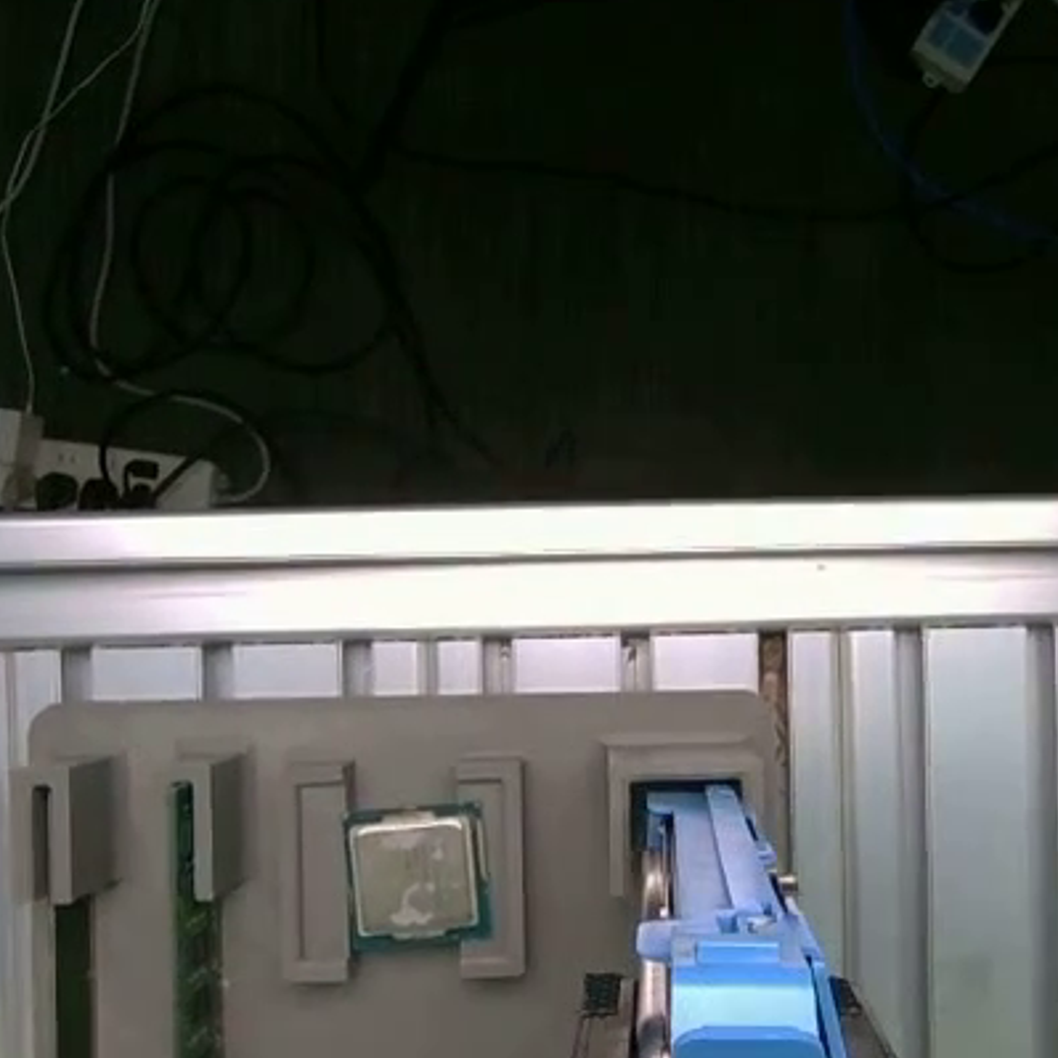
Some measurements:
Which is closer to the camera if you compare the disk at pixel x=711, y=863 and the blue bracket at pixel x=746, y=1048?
Going with the blue bracket.
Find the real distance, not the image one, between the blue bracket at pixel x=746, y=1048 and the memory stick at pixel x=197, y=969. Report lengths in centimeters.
The distance is about 20.3 cm.
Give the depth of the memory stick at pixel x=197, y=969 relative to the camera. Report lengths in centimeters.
27.2 cm, roughly.
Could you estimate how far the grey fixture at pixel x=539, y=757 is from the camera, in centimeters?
Close to 29.4 cm.
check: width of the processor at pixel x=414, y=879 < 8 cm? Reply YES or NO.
YES
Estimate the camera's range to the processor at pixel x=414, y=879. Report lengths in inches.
Looks like 11.0 in.
